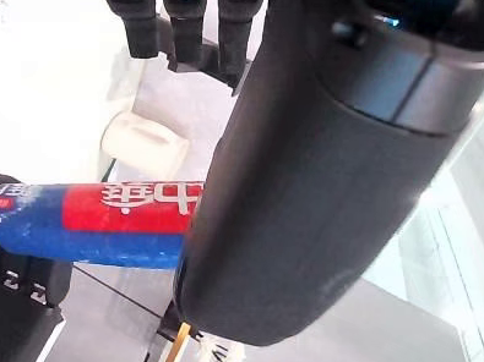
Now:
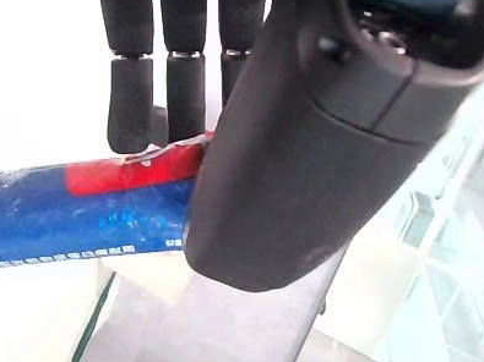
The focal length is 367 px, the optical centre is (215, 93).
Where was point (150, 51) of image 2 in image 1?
moved
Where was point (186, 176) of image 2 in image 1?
on the gripper
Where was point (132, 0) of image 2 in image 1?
on the gripper
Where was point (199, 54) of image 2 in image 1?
out of view
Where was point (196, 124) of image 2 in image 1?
on the gripper
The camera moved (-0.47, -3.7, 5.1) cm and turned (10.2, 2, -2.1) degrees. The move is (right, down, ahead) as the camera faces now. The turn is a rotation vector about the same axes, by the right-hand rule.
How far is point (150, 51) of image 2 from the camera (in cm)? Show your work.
Match in image 1: it moved, so can't triangulate
Estimated depth ≈ 5.0 cm
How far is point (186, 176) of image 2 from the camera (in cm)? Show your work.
Match in image 1: it moves with the camera, so can't triangulate
Estimated depth ≈ 6.1 cm
